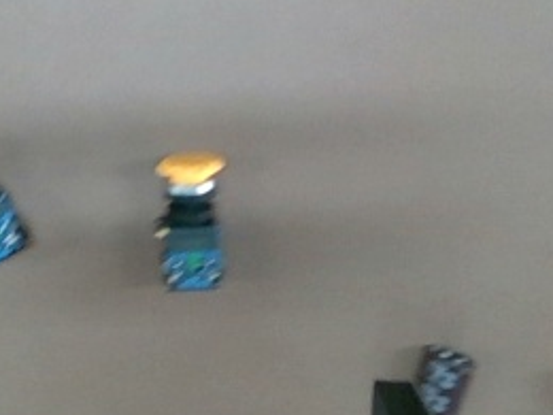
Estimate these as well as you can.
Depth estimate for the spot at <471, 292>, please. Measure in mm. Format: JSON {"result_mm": 566}
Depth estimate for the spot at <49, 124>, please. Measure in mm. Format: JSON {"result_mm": 503}
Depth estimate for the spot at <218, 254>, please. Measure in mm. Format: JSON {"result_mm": 509}
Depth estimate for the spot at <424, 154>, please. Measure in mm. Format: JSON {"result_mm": 540}
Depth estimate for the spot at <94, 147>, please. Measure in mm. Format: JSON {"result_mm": 510}
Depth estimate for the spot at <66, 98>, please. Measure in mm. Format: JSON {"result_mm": 501}
